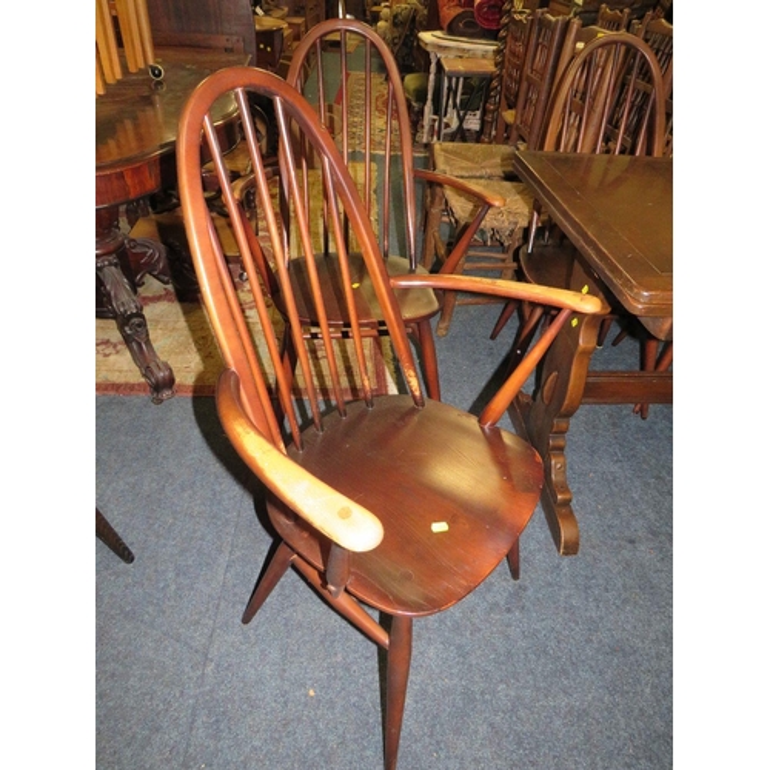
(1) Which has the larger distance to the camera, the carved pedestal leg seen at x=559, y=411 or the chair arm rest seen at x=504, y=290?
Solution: The carved pedestal leg
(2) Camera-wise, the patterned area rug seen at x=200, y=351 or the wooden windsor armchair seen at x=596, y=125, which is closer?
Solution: The wooden windsor armchair
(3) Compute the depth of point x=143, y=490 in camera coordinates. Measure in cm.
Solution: 153.5 cm
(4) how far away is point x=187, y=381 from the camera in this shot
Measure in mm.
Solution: 1823 mm
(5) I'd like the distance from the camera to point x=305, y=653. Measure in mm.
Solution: 1283 mm
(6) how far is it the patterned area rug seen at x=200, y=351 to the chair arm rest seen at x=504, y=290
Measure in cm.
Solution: 109.4 cm
